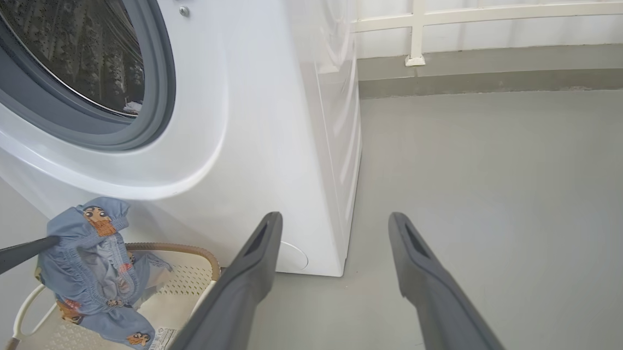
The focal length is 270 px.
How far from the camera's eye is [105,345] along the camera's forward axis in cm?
45.6

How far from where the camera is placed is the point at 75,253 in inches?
12.73

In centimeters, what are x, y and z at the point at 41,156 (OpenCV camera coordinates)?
(-40.5, -2.7, 40.7)

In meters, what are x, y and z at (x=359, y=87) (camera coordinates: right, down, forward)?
(0.164, -0.293, 0.895)

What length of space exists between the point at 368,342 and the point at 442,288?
38.0 cm

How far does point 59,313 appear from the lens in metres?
0.408

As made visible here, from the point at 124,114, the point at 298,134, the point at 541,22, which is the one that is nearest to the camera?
the point at 298,134

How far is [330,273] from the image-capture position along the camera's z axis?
0.438 meters

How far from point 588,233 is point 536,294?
0.167m

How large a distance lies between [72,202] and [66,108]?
16.0 cm

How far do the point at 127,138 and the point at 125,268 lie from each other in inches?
6.77

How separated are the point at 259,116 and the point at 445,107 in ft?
2.336

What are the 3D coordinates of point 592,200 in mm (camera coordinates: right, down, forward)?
(535, 48, 463)

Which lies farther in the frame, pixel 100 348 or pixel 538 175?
pixel 538 175

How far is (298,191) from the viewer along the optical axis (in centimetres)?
32.0

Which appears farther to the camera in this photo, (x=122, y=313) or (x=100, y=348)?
(x=100, y=348)

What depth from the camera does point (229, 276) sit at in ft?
0.238

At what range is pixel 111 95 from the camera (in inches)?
21.49

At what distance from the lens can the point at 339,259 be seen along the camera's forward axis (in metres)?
0.411

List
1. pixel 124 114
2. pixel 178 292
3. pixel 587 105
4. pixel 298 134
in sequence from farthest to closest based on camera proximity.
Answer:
pixel 587 105
pixel 178 292
pixel 124 114
pixel 298 134

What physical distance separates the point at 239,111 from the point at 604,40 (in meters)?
1.264

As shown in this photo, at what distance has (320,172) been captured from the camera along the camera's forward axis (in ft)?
0.966

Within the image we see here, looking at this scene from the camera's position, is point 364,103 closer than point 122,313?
No
